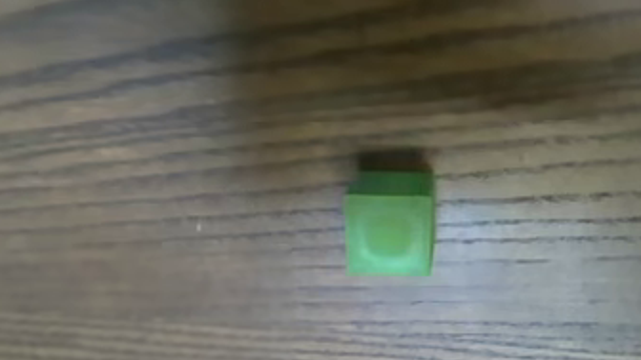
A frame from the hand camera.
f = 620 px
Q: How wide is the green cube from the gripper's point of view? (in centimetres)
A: 2.6 cm.
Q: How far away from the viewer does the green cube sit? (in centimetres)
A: 18.1 cm.
